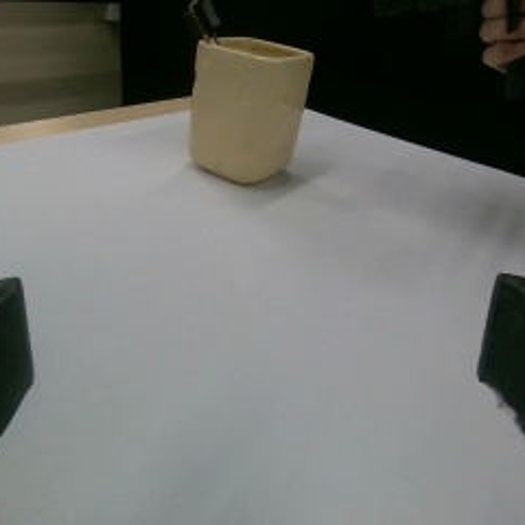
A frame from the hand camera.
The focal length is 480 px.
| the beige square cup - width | 0.099 m |
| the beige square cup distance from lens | 0.371 m |
